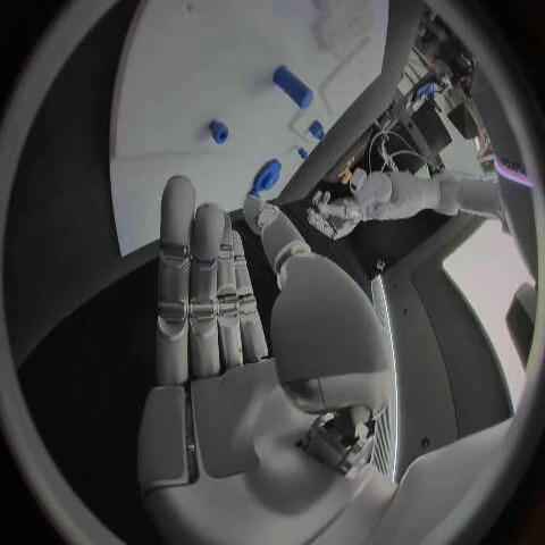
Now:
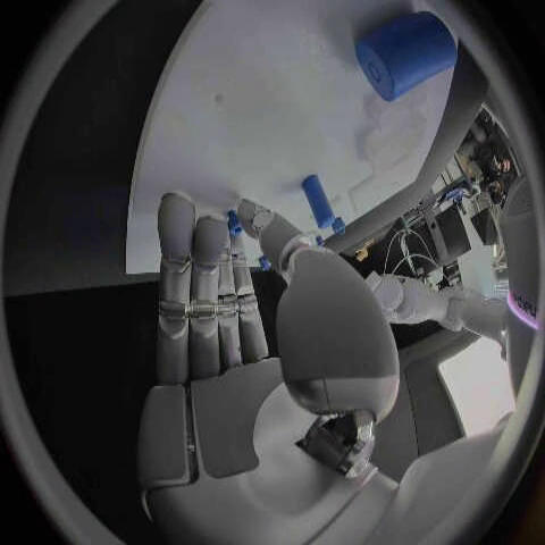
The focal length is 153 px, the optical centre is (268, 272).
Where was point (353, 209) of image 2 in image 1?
[328, 111]
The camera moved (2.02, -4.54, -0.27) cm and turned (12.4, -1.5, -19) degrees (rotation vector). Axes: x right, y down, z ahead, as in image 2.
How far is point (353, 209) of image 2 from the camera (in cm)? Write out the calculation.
In image 1: (328, 111)
Lens distortion: too large to triangulate
Estimated depth: about 24.9 cm
